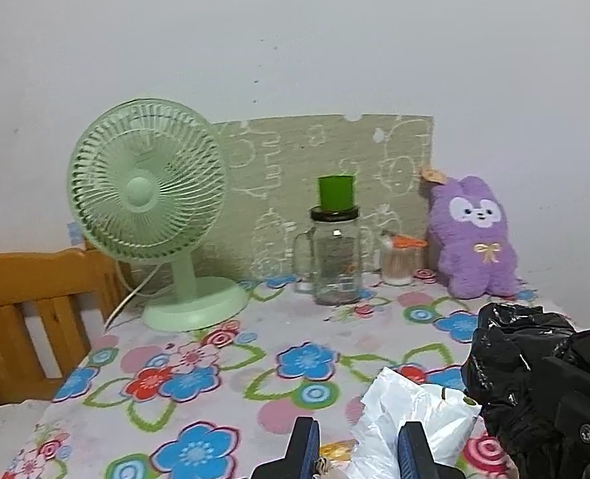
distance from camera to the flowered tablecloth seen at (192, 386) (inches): 17
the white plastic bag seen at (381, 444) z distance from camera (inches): 4
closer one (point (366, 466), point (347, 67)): point (366, 466)
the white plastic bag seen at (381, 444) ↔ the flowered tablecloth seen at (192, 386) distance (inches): 14
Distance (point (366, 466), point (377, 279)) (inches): 24
